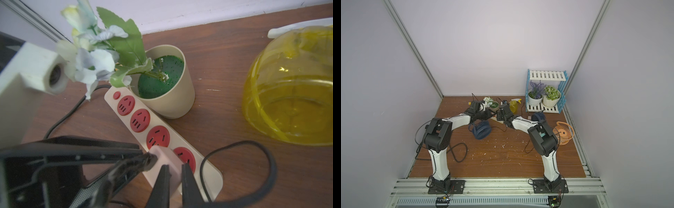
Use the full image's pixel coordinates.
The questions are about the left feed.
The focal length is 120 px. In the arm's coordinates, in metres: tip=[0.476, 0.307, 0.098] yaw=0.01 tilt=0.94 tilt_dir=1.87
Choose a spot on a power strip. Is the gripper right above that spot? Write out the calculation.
Power strip: pixel (140, 120)
Spot straight below the gripper: (173, 170)
Offset right in the image: about -0.077 m
Offset up in the image: about 0.066 m
Image right, in the arm's axes = (cos(yaw), sin(yaw)) = (cos(0.01), sin(0.01)) = (1.000, 0.010)
Image up, in the arm's axes = (-sin(yaw), cos(yaw)) = (-0.010, 1.000)
Move = offset right * image right + offset up * image up = -0.077 * (1.000, 0.010) + 0.066 * (-0.010, 1.000) = (-0.078, 0.065) m
Goal = tip + move = (0.476, 0.307) + (-0.078, 0.065) = (0.398, 0.372) m
Distance to move = sqrt((-0.078)^2 + 0.065^2) = 0.102 m
Lined up (within 0.02 m)? 0.102 >= 0.02, so no
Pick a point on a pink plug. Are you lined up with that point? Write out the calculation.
Pink plug: pixel (167, 156)
Spot straight below the gripper: (173, 170)
Offset right in the image: about -0.007 m
Offset up in the image: about 0.011 m
Image right, in the arm's axes = (cos(yaw), sin(yaw)) = (cos(0.01), sin(0.01)) = (1.000, 0.010)
Image up, in the arm's axes = (-sin(yaw), cos(yaw)) = (-0.010, 1.000)
Move = offset right * image right + offset up * image up = -0.007 * (1.000, 0.010) + 0.011 * (-0.010, 1.000) = (-0.007, 0.011) m
Goal = tip + move = (0.476, 0.307) + (-0.007, 0.011) = (0.469, 0.318) m
Distance to move = sqrt((-0.007)^2 + 0.011^2) = 0.013 m
Lined up (within 0.02 m)? 0.013 < 0.02, so yes
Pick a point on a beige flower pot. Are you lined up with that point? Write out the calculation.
Beige flower pot: pixel (167, 97)
Spot straight below the gripper: (173, 170)
Offset right in the image: about -0.011 m
Offset up in the image: about 0.075 m
Image right, in the arm's axes = (cos(yaw), sin(yaw)) = (cos(0.01), sin(0.01)) = (1.000, 0.010)
Image up, in the arm's axes = (-sin(yaw), cos(yaw)) = (-0.010, 1.000)
Move = offset right * image right + offset up * image up = -0.011 * (1.000, 0.010) + 0.075 * (-0.010, 1.000) = (-0.012, 0.075) m
Goal = tip + move = (0.476, 0.307) + (-0.012, 0.075) = (0.464, 0.382) m
Distance to move = sqrt((-0.012)^2 + 0.075^2) = 0.076 m
Lined up (within 0.02 m)? 0.076 >= 0.02, so no
